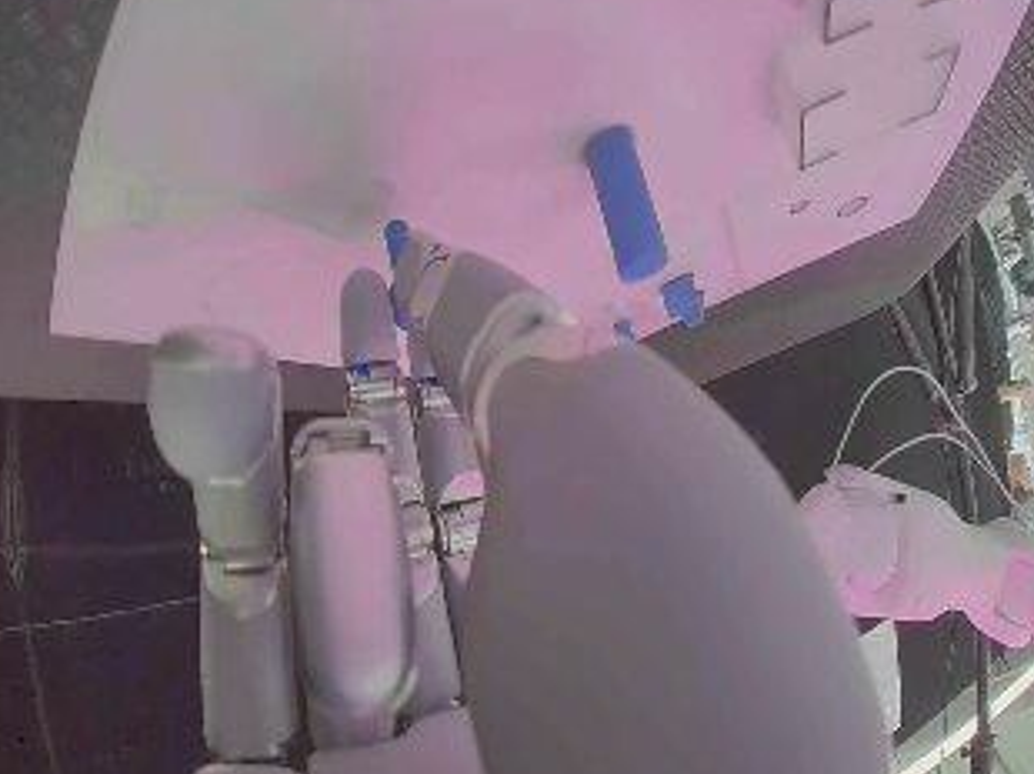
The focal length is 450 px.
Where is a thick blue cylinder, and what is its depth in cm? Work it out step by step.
Position in the image: (608, 155)
Endpoints: (605, 132), (648, 280)
Apparent span = √((648 - 605)² + (280 - 132)²) = 154 px
Real span ≈ 4.3 cm
Distance = focal length · real span / apparent span = 450 · 4.3 / 154 = 12.6 cm
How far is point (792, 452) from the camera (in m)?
0.73
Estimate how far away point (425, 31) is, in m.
0.09
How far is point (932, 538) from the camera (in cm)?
31.1
